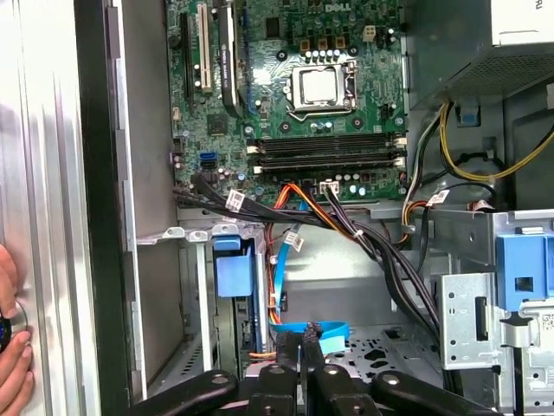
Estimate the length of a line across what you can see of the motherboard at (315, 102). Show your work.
Real size: about 24.3 cm
Edges: (171, 102), (403, 102)
Size in pixels = 403 - 171 = 232 px
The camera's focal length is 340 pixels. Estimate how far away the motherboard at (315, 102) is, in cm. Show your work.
Depth = focal length * real size / size in pixels = 340 * 24.3 / 232 = 35.6 cm
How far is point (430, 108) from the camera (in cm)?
36.0
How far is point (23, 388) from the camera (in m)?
0.378
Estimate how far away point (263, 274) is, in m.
0.238
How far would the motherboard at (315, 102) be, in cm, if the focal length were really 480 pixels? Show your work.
Depth = focal length * real size / size in pixels = 480 * 24.3 / 232 = 50.3 cm
